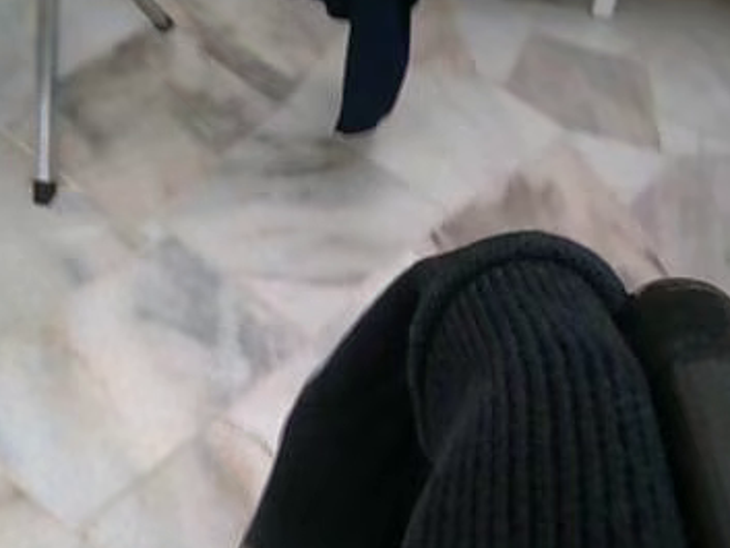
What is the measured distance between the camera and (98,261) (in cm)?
114.1

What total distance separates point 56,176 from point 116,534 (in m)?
0.534

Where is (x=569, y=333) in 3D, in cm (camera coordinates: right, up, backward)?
(1.7, -0.5, -6.9)

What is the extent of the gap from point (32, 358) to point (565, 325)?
1.054 m

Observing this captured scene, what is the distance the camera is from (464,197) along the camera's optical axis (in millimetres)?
1265

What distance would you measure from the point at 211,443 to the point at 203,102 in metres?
0.616

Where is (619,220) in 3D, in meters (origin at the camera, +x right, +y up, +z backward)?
(0.393, 0.083, -1.251)

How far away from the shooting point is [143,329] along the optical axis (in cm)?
107.4

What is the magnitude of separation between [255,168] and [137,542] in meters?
0.589

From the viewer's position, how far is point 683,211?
127.3cm

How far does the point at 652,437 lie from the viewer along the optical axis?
0.066m

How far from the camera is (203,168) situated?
4.180 ft

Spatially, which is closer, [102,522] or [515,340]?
[515,340]

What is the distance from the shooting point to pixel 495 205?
49.44 inches

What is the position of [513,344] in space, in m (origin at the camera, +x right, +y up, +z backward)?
(0.013, -0.006, -0.070)

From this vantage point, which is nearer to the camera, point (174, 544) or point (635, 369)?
point (635, 369)

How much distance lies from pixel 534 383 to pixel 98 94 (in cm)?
139.4

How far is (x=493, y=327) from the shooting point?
0.073 metres

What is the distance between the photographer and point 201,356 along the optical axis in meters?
1.050

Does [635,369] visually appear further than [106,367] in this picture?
No

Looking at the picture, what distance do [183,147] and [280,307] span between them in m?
0.337
